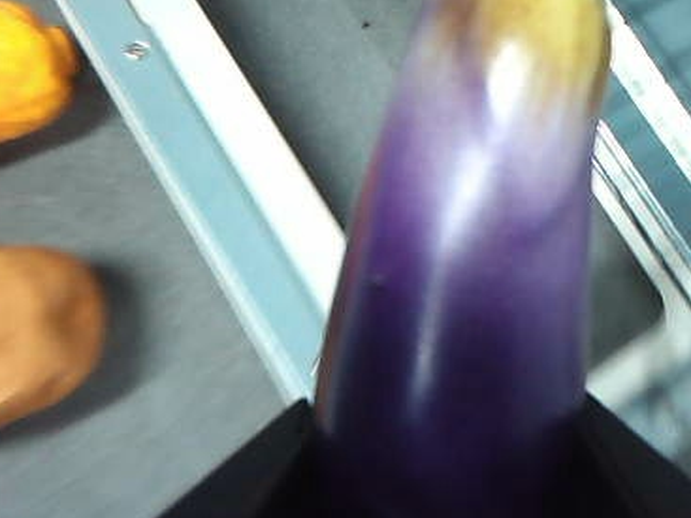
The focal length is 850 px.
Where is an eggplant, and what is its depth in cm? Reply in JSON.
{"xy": [456, 334], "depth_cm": 9.3}
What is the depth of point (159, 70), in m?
0.260
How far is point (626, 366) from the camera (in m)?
0.307
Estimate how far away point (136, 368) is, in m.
0.294
